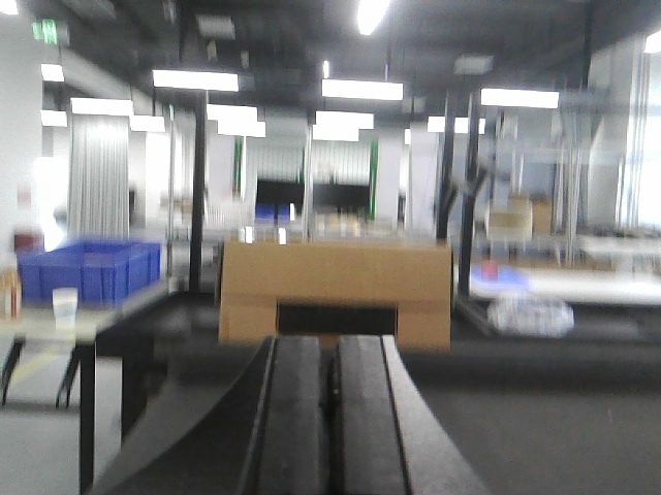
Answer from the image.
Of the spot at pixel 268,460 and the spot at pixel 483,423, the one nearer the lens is the spot at pixel 268,460.
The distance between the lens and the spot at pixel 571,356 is 1058 millimetres.
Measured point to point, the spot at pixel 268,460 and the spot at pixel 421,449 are 22 millimetres apart.
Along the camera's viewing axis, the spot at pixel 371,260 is 1011 millimetres out.
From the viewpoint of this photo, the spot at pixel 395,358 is 97 millimetres away.
